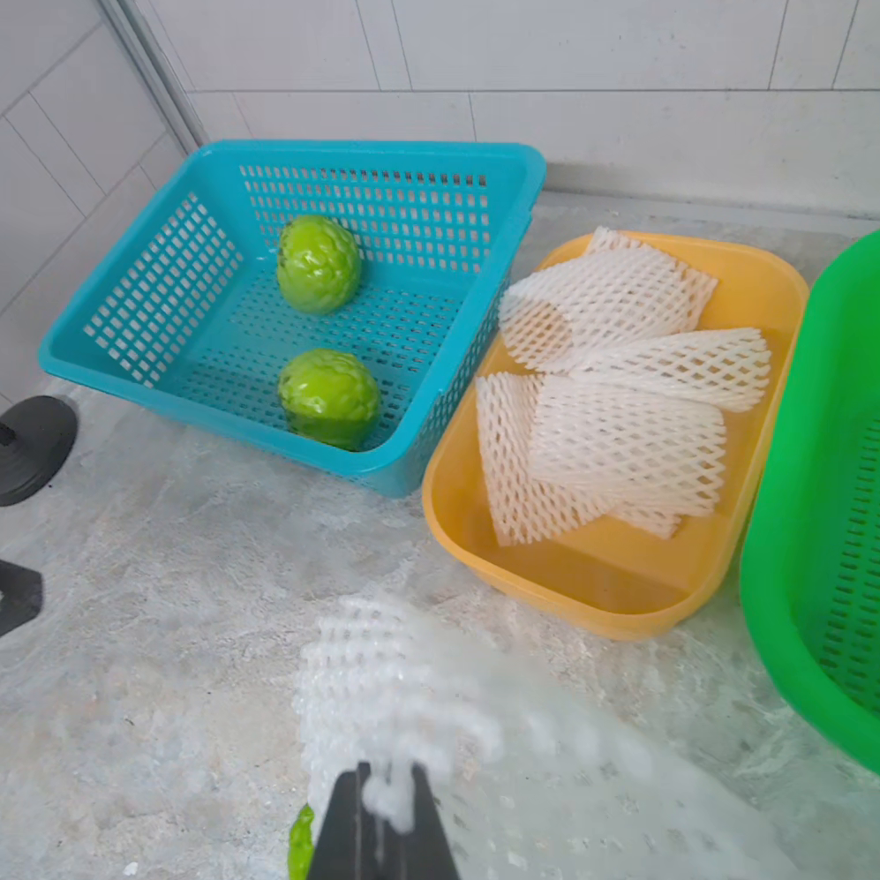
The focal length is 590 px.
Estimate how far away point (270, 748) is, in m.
0.378
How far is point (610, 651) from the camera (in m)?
0.341
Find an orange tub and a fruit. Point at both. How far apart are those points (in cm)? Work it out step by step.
Orange tub: at (614, 577), depth ≈ 35.6 cm
Fruit: at (320, 265), depth ≈ 49.8 cm
Gap in the image plane ≈ 28.9 cm
Depth gap = 49.8 − 35.6 = 14.2 cm
Straight-line distance = √(gap in the image plane² + depth gap²) = √(28.9² + 14.2²) = 32.2 cm
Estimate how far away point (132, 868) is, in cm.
36.8
